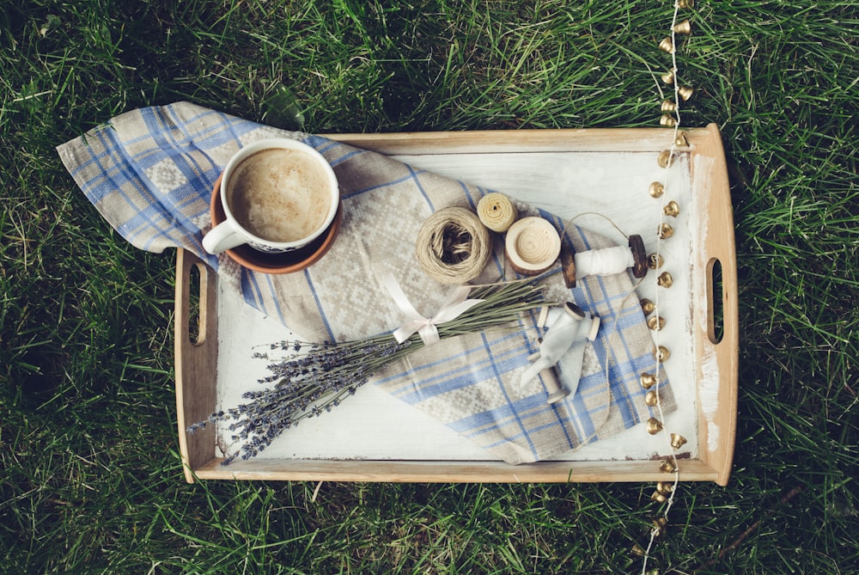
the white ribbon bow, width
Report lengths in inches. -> 3
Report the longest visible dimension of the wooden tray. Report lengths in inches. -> 20
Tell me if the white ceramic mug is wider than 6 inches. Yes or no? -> no
